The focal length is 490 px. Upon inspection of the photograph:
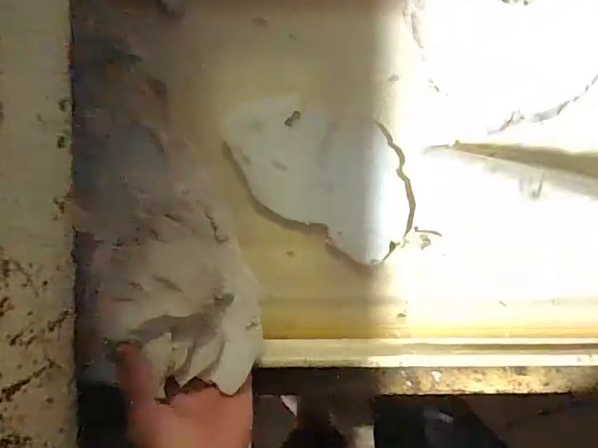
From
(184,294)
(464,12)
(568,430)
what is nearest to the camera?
(184,294)

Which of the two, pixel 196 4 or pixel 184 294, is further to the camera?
pixel 196 4

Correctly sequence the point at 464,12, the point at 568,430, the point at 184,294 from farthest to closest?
the point at 568,430
the point at 464,12
the point at 184,294

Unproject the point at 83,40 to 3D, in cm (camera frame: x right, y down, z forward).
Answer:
(-15.8, -13.6, 36.8)

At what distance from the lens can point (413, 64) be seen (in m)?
0.403

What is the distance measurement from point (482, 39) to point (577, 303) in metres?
0.241

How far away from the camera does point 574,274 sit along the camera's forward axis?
1.322 ft

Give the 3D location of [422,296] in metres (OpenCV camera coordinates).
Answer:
(0.111, 0.064, 0.429)

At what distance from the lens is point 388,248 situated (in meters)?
0.416

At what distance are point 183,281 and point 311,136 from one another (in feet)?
0.550

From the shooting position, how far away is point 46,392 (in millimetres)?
296

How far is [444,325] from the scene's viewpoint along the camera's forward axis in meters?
0.431

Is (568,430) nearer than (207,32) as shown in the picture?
No

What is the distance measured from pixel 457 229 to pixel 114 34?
326 mm

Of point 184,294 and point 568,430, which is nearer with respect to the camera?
point 184,294

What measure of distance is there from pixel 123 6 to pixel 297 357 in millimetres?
320

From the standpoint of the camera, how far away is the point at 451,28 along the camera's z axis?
397mm

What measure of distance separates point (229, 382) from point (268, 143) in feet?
0.635

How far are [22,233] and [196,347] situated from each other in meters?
0.144

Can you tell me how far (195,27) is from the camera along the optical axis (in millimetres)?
422

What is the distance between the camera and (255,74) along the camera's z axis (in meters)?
0.452

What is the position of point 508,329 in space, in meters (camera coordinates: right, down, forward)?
(0.188, 0.095, 0.424)

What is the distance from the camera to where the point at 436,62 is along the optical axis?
0.401 m
